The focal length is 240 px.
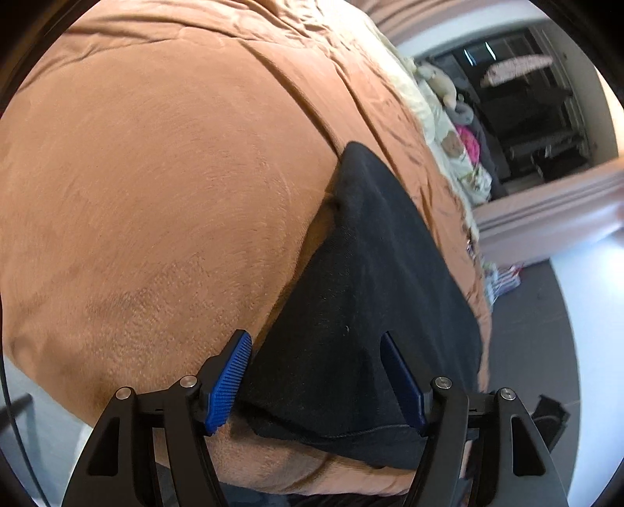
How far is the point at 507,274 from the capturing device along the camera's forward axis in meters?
1.60

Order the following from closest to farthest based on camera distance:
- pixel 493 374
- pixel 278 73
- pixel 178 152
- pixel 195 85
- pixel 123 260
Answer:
pixel 123 260, pixel 178 152, pixel 195 85, pixel 278 73, pixel 493 374

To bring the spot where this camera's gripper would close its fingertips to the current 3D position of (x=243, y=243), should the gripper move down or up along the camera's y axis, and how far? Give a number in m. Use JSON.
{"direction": "up", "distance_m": 0.048}

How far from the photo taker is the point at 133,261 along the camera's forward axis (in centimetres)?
8.4

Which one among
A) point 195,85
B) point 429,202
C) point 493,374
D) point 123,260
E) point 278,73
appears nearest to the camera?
point 123,260

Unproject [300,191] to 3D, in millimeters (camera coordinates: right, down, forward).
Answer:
(-11, -61, 186)

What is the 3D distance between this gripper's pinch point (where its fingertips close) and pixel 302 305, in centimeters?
1.6

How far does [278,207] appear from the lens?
0.536 feet

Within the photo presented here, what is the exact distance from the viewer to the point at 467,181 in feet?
4.94

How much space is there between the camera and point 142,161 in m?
0.10

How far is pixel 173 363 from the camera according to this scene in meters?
0.09

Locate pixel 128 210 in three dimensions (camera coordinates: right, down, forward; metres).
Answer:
(-0.088, -0.027, 0.086)

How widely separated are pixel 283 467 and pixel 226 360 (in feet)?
0.27

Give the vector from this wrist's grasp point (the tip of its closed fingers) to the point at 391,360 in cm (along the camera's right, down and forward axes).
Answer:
(3.5, 0.6, -3.2)

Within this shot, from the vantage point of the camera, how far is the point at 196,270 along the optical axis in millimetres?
107

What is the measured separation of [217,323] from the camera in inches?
4.22

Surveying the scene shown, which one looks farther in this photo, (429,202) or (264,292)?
(429,202)

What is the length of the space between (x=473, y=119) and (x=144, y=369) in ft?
7.00

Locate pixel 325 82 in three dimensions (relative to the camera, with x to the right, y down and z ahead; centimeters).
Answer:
(1.9, -32.1, 32.7)

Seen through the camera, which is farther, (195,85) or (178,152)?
(195,85)

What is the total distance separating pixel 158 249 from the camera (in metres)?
0.10

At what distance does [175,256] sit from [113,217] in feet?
0.12

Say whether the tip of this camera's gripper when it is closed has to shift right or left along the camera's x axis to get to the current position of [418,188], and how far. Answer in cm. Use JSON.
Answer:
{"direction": "right", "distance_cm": 23.4}

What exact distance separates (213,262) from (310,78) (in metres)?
0.34

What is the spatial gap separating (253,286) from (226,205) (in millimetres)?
50

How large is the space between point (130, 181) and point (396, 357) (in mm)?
151

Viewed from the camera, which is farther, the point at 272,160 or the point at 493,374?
the point at 493,374
